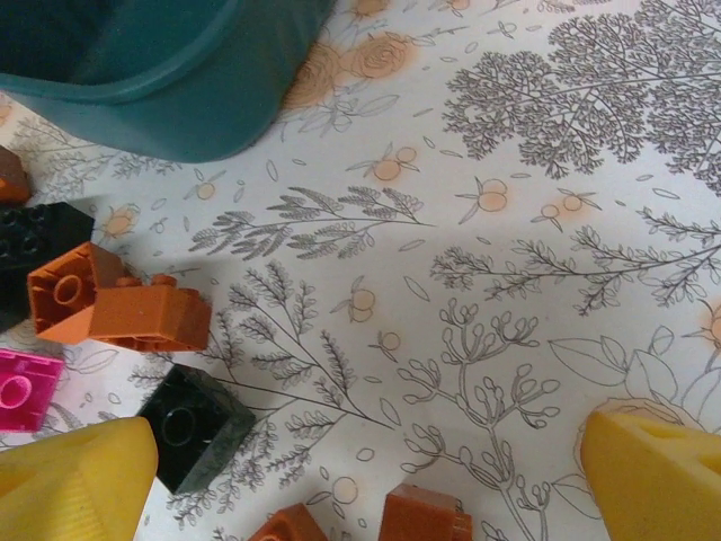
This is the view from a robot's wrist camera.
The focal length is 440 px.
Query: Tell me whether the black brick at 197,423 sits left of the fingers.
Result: yes
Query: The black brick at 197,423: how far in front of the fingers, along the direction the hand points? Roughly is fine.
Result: approximately 5 centimetres
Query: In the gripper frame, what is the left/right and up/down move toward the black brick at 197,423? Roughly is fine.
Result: 6 centimetres to the left, 4 centimetres down
